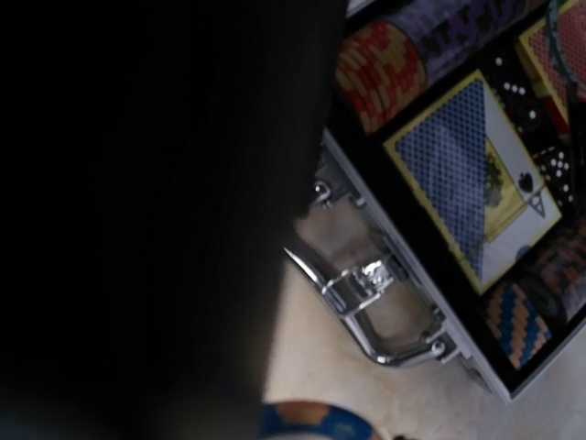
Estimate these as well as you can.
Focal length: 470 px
Looking through the camera, the spot at pixel column 518, row 300 is about 21.1 centimetres away.
For the spot at pixel column 490, row 362 versus the spot at pixel column 380, row 27, closer to the camera is the spot at pixel column 380, row 27.
The spot at pixel column 413, row 358 appears at a camera distance of 21.8 centimetres.
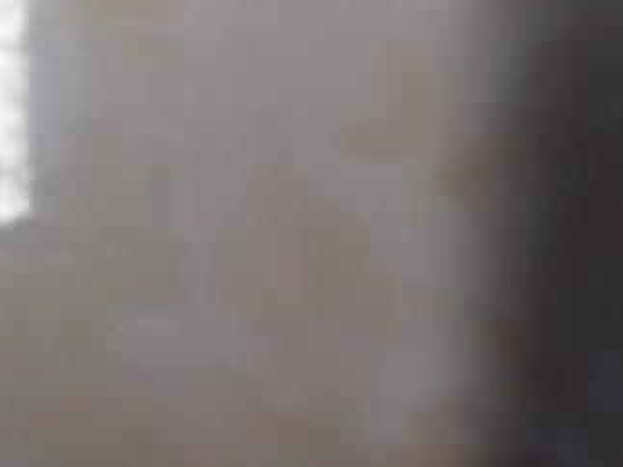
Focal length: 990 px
Looking through the camera, the spot at pixel column 309, row 274 is about 9.0 centimetres away.
The spot at pixel column 594, row 371 appears at a camera distance of 9.3 centimetres.
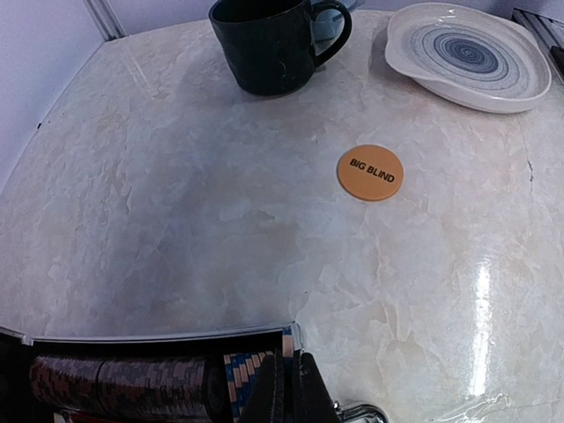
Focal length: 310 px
Looking through the camera, the spot at pixel column 67, row 360 is about 15.2 centimetres away.
The spot at pixel column 160, row 296 appears at a camera distance of 20.5 centimetres.
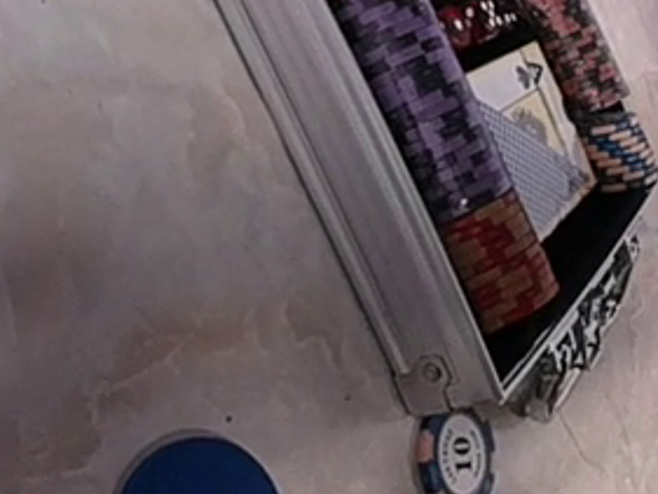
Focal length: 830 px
Looking through the camera, the spot at pixel column 338, row 106 is about 21.9 centimetres away.
The spot at pixel column 614, row 359 appears at a camera distance of 36.9 centimetres.
